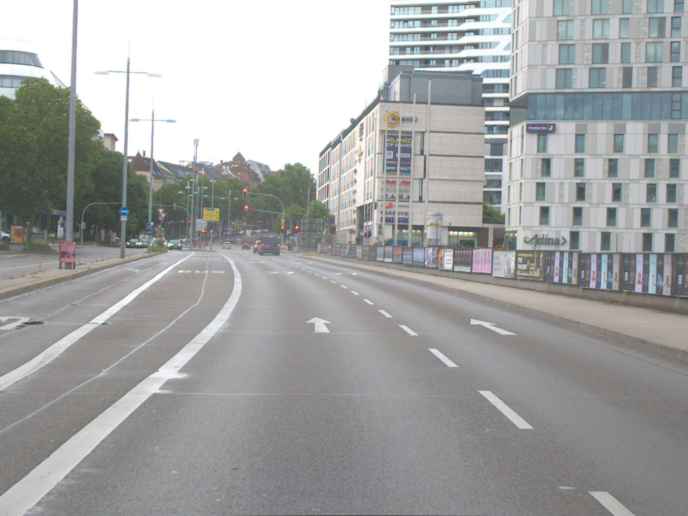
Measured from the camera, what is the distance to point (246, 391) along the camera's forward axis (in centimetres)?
1555

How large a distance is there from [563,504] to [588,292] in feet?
98.8

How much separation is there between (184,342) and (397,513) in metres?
14.5

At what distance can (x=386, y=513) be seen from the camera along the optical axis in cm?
861

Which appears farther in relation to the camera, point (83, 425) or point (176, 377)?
point (176, 377)

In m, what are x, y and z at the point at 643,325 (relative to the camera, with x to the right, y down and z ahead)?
(5.58, 1.25, 27.51)

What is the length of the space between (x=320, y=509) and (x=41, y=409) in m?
5.53

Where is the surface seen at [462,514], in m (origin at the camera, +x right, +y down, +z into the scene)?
(0.70, 1.50, 8.69)

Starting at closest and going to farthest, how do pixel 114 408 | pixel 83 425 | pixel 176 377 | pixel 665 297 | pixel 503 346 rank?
pixel 83 425, pixel 114 408, pixel 176 377, pixel 503 346, pixel 665 297

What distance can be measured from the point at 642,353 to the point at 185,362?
7200 millimetres

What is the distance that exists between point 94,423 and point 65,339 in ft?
35.5

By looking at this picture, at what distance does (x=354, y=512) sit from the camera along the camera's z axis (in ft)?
28.2

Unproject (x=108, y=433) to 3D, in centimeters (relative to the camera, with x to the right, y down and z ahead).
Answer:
(-190, 141, 1189)

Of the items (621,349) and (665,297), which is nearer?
(621,349)

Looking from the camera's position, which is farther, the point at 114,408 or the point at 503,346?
the point at 503,346

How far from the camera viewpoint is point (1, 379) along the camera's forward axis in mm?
16516

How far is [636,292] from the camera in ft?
111

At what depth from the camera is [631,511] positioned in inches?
344

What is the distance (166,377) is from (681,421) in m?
6.41

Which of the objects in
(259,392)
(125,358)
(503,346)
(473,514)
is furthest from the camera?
(503,346)

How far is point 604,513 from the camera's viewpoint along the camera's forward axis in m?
8.76

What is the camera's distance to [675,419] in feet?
44.6

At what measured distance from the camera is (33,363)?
732 inches
